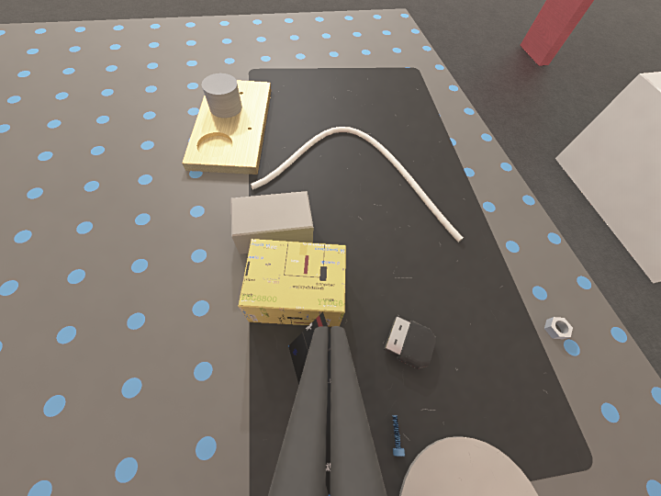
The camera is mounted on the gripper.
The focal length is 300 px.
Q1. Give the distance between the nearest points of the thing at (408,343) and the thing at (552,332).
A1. 10.0 centimetres.

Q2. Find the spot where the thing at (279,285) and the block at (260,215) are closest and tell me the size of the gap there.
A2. 1.0 centimetres.

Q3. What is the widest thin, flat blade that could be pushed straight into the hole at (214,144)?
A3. 3.7 centimetres.

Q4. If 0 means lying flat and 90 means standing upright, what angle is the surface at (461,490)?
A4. 0 deg.

